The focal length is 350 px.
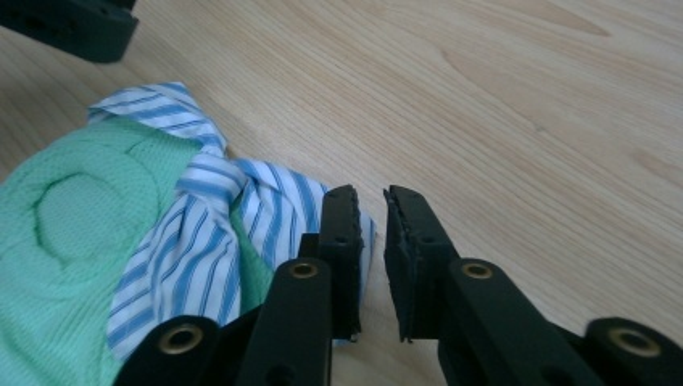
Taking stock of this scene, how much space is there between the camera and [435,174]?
0.14 m

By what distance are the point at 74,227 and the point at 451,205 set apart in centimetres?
16.0

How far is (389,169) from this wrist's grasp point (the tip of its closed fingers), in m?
0.04

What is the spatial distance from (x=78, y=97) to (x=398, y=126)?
0.559 ft

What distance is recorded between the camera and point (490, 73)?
0.527ft

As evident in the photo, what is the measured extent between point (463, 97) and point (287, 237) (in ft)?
0.33

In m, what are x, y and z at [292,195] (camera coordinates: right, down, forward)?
(-0.018, 0.001, 0.130)

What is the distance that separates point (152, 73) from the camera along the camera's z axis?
0.612ft

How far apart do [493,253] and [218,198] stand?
0.344 ft

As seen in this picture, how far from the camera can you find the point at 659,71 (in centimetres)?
15.0

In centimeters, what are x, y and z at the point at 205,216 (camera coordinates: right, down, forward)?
(-5.1, 0.9, 13.1)

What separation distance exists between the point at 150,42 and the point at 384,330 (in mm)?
195

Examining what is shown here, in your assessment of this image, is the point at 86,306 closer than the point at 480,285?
No

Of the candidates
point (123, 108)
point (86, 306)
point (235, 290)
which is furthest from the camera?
point (123, 108)

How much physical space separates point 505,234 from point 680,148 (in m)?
0.08

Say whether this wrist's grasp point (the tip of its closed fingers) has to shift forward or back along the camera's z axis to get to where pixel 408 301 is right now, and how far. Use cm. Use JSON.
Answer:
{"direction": "back", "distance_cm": 3.8}

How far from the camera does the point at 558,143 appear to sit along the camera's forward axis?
14.3 centimetres

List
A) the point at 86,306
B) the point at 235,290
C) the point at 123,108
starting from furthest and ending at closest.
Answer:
the point at 123,108 > the point at 86,306 > the point at 235,290

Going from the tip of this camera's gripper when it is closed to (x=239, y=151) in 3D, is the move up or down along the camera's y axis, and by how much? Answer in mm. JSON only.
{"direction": "up", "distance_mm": 25}

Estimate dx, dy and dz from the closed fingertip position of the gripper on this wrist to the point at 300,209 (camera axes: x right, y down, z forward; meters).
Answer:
(-0.023, 0.000, 0.012)

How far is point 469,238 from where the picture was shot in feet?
0.43

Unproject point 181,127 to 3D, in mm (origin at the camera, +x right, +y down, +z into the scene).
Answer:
(-70, -28, 153)

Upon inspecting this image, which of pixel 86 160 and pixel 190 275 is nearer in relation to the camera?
pixel 190 275

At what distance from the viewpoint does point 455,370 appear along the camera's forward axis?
64 mm

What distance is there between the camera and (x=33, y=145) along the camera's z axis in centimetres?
17.6

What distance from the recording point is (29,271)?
0.15 m

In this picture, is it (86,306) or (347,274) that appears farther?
(86,306)
